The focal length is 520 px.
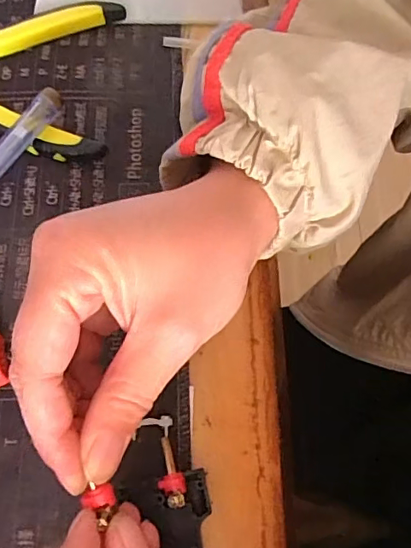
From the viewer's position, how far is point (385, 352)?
34.7 cm

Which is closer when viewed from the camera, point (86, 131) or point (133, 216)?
point (133, 216)

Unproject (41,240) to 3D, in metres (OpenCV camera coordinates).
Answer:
(-0.056, -0.012, 0.176)

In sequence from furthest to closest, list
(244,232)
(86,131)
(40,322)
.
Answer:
(86,131) > (244,232) > (40,322)

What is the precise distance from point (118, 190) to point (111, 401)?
14.5 centimetres

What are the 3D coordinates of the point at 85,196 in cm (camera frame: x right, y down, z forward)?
(-6.7, -4.3, 28.6)

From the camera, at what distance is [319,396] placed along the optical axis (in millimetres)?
559

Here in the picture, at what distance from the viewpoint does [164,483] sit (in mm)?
219

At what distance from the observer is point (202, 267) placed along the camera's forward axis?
0.188 m

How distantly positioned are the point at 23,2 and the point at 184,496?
32.7 cm

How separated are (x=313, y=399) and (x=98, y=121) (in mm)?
381

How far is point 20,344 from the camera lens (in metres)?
0.168

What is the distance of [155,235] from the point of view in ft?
0.598

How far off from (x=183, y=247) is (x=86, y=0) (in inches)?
9.13

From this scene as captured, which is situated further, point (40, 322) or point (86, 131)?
point (86, 131)

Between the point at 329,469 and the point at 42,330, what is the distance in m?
0.455

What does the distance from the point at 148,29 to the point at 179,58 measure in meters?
0.032

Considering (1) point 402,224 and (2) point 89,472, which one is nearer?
(2) point 89,472

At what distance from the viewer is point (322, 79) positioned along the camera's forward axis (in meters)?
0.215

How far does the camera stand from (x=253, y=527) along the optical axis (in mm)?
232

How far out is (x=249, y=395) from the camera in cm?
25.5

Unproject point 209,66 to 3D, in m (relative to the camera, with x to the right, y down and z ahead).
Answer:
(0.002, -0.093, 0.230)

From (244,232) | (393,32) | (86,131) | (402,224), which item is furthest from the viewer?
(402,224)
